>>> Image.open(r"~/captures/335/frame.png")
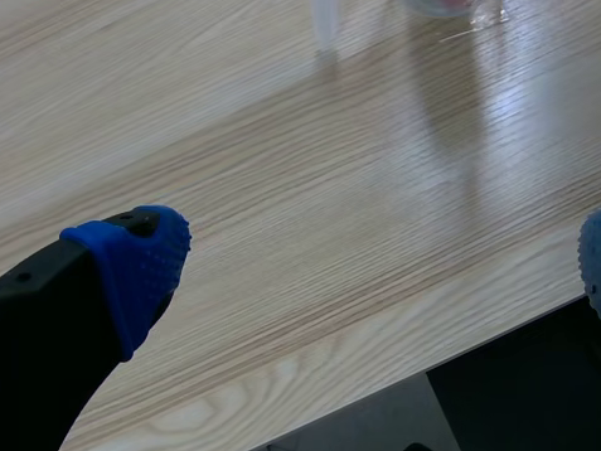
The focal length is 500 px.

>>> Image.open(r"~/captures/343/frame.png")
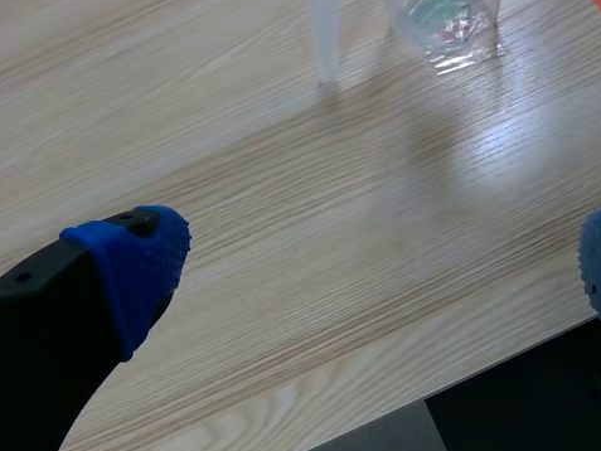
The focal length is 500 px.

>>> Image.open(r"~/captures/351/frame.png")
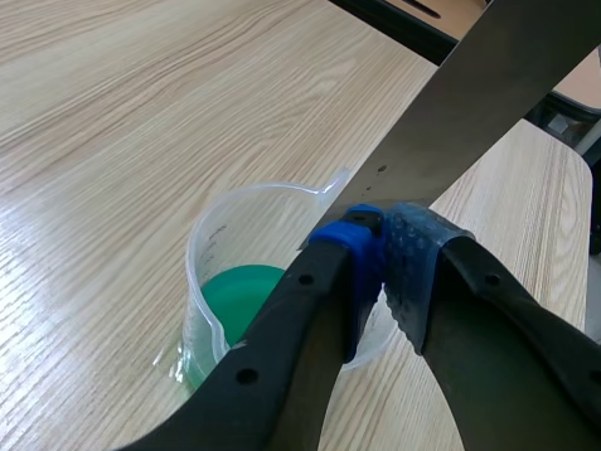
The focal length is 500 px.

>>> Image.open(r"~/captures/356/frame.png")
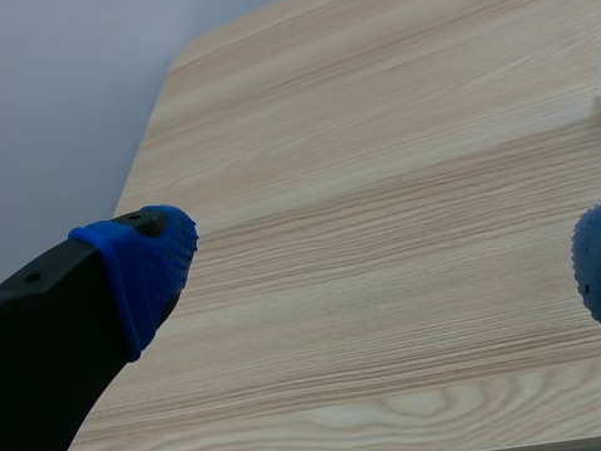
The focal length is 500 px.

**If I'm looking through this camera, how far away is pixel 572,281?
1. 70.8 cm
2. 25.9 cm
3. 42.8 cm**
2.

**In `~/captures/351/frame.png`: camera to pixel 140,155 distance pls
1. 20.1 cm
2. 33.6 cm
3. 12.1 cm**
2.

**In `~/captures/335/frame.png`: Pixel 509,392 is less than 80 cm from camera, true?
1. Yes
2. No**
1.

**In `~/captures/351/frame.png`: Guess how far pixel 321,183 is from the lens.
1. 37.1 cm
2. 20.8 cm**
1.

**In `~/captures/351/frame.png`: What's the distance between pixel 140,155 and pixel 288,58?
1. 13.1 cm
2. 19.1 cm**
2.

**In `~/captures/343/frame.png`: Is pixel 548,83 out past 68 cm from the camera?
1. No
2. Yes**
1.

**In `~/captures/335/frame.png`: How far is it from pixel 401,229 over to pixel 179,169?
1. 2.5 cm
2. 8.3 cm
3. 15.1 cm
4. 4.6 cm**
3.

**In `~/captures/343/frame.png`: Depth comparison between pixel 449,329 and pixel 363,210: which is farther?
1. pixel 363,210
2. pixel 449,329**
1.

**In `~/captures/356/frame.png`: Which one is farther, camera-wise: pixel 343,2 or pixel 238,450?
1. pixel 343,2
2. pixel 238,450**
1.

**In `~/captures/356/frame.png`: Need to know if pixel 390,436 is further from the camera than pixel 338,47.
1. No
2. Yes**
1.

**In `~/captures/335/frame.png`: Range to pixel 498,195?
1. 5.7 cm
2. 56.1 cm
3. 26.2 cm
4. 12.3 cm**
3.

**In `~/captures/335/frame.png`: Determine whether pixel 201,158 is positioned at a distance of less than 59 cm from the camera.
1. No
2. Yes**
2.

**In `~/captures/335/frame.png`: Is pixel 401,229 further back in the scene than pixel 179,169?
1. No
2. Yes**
1.

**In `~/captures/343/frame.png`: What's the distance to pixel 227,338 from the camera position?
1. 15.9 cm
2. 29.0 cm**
2.

